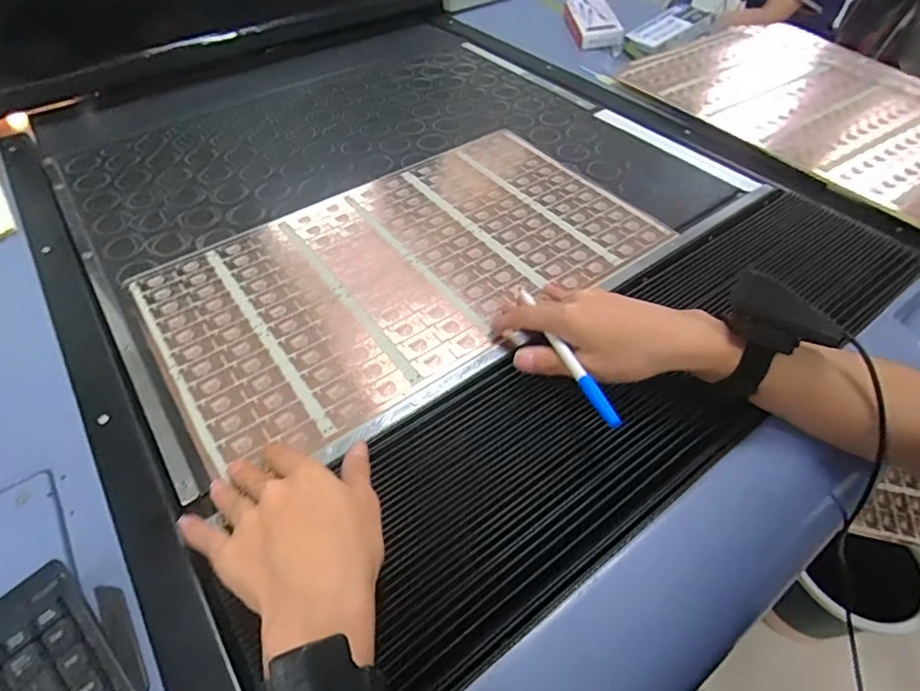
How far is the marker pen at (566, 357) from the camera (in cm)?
41.0
